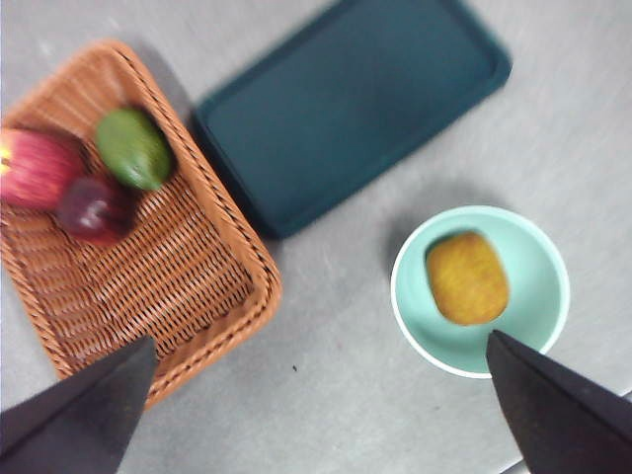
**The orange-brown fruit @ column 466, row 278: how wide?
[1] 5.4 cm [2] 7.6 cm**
1

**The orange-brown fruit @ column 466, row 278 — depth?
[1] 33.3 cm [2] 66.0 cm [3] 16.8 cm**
1

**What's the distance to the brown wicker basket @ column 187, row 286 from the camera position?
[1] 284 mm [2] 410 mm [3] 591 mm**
2

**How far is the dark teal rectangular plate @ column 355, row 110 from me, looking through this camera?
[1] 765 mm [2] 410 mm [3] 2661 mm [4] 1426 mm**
2

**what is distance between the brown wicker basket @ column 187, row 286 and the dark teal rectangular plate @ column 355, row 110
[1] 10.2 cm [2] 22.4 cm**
2

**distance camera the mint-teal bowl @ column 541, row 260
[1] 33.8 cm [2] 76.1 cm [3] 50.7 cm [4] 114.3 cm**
1

